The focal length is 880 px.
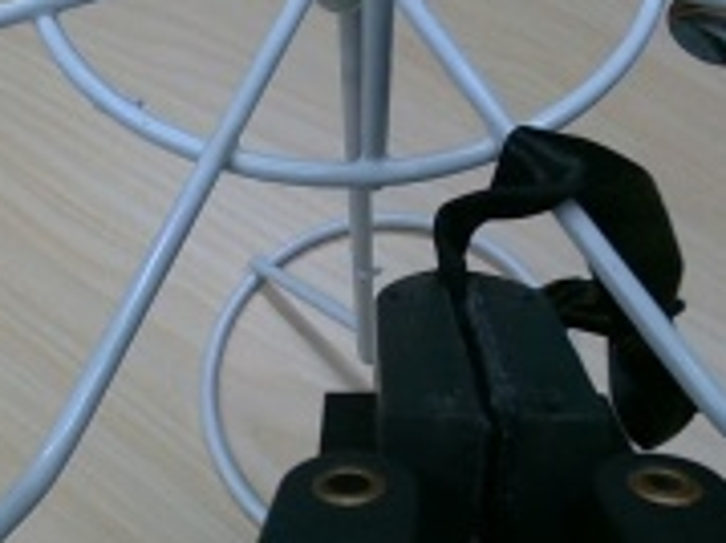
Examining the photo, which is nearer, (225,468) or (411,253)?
(225,468)

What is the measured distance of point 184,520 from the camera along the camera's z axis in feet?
0.985

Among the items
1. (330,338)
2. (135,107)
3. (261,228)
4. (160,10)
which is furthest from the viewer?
(160,10)

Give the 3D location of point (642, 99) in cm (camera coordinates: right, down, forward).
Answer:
(12.2, -7.5, 38.4)

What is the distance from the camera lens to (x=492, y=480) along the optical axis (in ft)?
0.264

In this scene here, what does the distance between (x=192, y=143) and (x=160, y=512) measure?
213mm

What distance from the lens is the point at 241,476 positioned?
0.304 metres

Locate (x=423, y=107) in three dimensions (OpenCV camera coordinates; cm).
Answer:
(2.7, -7.1, 38.5)

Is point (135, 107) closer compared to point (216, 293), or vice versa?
point (135, 107)

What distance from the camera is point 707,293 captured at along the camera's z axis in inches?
13.35

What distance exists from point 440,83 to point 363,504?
1.114 feet

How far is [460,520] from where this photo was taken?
0.080m

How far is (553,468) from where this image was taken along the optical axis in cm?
7.8

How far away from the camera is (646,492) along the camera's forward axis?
0.232 ft

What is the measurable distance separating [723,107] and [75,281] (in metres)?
0.282

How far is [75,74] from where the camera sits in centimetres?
12.8

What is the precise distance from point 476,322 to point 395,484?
0.103ft

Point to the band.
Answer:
(594,212)
